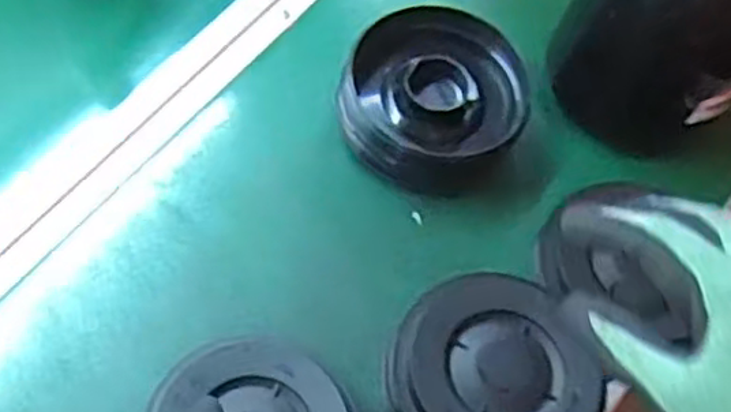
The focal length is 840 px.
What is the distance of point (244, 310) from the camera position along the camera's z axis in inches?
20.54

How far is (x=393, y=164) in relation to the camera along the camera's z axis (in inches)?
22.70

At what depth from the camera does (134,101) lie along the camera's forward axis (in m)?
0.590

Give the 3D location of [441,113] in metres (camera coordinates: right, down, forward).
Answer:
(0.049, -0.061, 0.585)

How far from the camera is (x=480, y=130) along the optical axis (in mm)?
584

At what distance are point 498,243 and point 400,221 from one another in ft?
0.215

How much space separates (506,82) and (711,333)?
12.10 inches

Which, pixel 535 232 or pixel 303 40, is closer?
pixel 535 232

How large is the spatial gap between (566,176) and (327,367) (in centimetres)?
22.0

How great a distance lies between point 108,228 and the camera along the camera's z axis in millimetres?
539

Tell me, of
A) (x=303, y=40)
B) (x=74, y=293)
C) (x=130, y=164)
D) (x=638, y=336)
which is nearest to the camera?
(x=638, y=336)

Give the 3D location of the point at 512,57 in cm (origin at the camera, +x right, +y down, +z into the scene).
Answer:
(9.9, -10.0, 60.3)

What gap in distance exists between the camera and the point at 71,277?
51.6 cm

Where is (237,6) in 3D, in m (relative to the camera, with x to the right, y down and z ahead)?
(-0.096, -0.147, 0.635)

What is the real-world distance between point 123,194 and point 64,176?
42 mm

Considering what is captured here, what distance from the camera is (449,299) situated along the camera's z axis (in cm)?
49.7

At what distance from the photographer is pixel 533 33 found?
0.657 meters

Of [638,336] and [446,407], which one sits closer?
[638,336]

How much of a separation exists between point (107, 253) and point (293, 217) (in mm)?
124

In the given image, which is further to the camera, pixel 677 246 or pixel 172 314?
pixel 172 314

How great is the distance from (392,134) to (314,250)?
9.5 centimetres

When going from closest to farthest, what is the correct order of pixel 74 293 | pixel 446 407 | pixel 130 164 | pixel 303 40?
1. pixel 446 407
2. pixel 74 293
3. pixel 130 164
4. pixel 303 40

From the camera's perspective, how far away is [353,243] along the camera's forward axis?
560 mm
